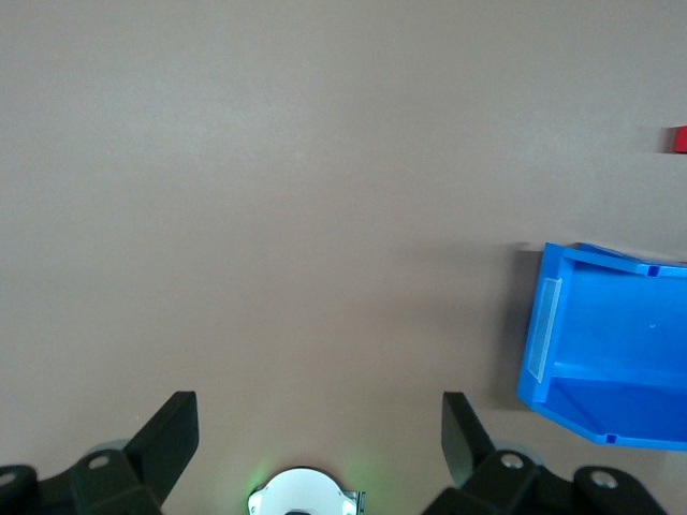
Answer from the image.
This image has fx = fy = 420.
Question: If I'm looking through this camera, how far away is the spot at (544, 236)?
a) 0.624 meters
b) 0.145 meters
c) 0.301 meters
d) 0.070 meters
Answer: a) 0.624 meters

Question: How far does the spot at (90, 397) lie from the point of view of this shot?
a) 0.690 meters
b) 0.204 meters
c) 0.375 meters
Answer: a) 0.690 meters

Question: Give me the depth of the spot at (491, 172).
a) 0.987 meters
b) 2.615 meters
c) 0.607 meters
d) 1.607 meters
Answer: c) 0.607 meters

